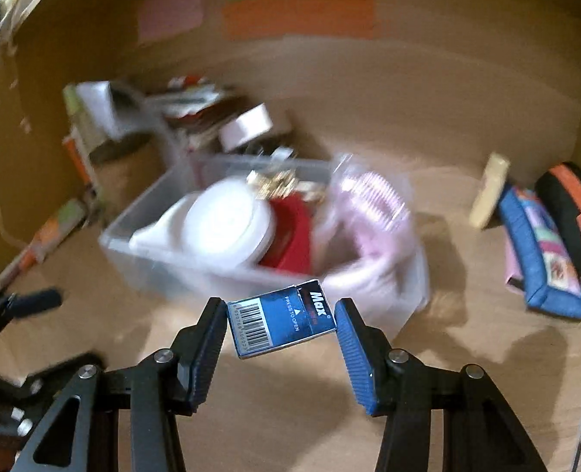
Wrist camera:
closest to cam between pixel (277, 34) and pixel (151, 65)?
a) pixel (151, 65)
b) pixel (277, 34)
b)
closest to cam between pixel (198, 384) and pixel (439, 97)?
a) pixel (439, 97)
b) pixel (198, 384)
b)
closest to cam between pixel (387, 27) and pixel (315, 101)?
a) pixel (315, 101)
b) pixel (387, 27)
b)
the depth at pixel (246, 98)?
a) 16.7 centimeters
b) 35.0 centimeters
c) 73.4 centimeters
b)
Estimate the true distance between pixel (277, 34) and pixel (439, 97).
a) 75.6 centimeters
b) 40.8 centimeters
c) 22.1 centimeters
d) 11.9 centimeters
c)
